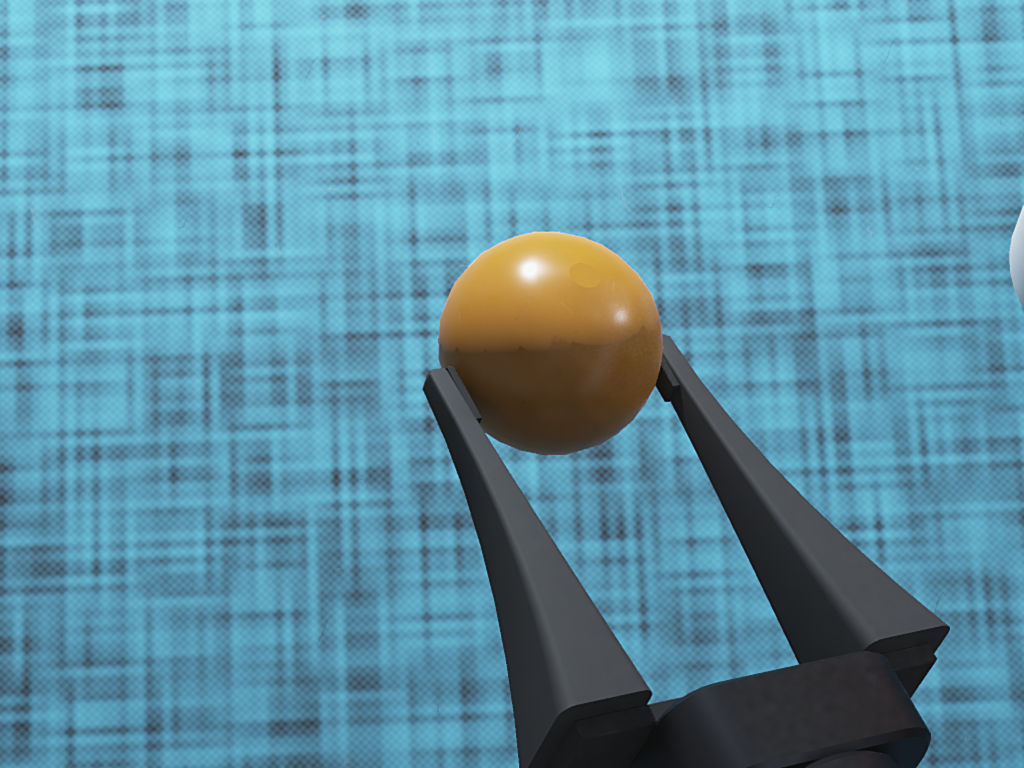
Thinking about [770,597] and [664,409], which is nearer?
[770,597]

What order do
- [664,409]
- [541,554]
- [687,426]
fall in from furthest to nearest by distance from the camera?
1. [664,409]
2. [687,426]
3. [541,554]

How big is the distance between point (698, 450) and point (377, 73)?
0.255 metres

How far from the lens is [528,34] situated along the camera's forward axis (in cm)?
120.6

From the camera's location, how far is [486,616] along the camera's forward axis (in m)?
1.137

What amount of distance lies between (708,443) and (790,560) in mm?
45

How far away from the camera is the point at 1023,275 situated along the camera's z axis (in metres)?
1.155

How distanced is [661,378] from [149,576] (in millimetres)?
216

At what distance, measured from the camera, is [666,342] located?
1.011 meters

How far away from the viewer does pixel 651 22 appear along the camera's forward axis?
1.208 metres

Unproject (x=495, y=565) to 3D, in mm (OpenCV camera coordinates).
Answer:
(-4, 47, 944)

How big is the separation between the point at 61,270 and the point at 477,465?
0.267m

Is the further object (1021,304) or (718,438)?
(1021,304)

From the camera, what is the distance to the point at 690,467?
1155 millimetres

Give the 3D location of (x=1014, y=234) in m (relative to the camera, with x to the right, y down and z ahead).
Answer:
(0.163, -0.048, 1.168)

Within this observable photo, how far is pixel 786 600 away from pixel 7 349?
0.314 metres

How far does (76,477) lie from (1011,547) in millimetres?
299

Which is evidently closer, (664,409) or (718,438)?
(718,438)

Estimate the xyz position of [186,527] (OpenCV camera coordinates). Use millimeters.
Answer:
(-103, 46, 1146)

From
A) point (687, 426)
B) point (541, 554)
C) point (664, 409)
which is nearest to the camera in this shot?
point (541, 554)

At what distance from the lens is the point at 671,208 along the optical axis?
1.185m

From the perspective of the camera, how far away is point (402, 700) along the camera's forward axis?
44.38 inches

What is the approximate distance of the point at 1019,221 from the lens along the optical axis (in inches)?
45.54
